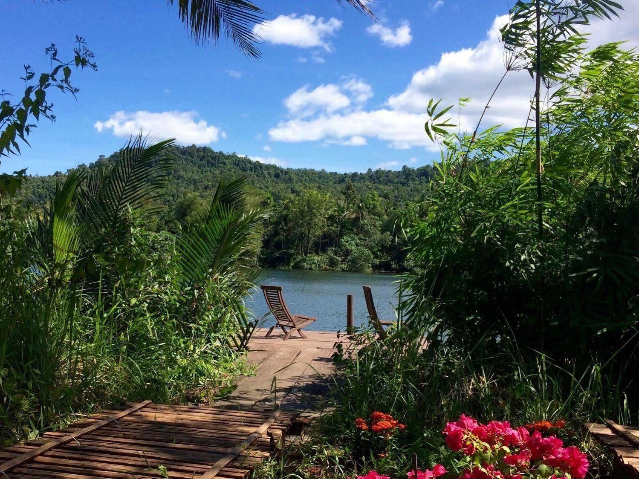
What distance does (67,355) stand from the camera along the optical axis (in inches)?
141

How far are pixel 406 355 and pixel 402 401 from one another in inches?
12.2

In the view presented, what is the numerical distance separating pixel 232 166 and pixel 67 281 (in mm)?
51375

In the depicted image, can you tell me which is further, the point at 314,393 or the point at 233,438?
the point at 314,393

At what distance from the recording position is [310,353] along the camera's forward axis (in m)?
5.98

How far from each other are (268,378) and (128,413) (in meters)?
1.84

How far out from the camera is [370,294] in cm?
499

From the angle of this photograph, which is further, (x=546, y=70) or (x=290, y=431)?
(x=546, y=70)

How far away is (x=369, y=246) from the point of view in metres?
51.1

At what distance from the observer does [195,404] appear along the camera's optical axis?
159 inches

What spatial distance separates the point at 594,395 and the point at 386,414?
1121 mm

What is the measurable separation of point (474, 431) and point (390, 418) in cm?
91

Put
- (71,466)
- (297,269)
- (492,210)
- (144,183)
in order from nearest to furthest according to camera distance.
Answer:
(71,466) < (492,210) < (144,183) < (297,269)

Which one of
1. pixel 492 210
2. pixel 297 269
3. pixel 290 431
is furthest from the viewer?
pixel 297 269

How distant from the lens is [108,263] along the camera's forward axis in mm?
4186

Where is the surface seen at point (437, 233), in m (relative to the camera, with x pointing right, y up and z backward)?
(0.82, 0.04, -4.38)

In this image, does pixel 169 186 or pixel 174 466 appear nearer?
pixel 174 466

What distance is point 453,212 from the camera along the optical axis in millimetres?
4280

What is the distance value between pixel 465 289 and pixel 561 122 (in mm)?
1639

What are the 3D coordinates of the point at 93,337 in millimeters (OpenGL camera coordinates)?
(-1520, -657, -4034)

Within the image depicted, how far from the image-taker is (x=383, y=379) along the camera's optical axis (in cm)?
354

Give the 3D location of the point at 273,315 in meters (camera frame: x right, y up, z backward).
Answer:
(-0.67, -1.09, -8.73)

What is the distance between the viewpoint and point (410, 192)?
5530mm
